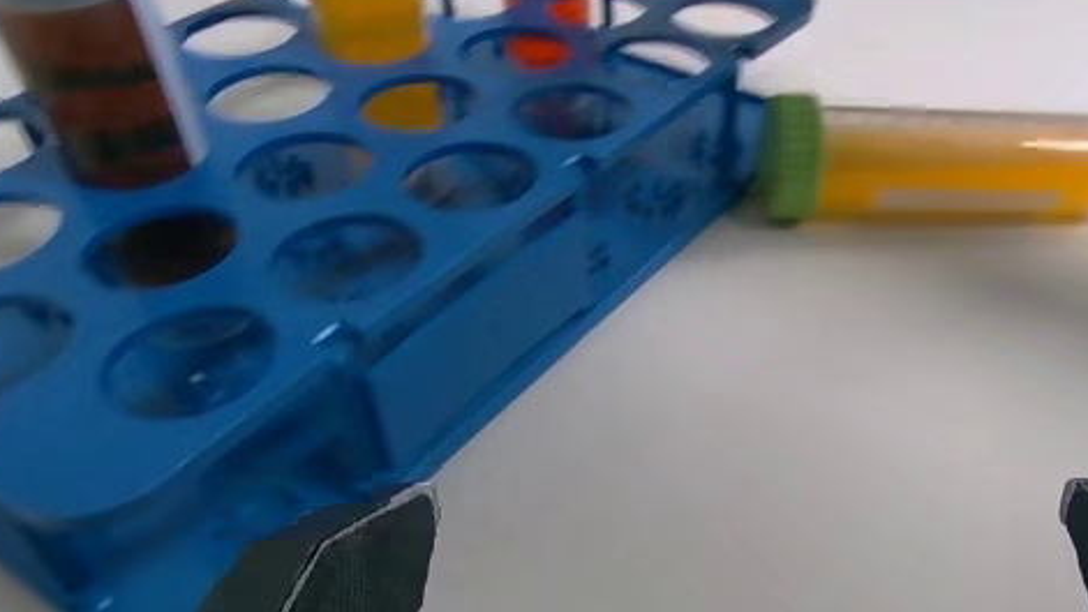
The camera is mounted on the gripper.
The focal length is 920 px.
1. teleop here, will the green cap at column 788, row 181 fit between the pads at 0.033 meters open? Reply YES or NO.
YES
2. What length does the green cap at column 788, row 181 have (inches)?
1.3 inches
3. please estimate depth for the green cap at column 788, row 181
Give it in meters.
0.247 meters
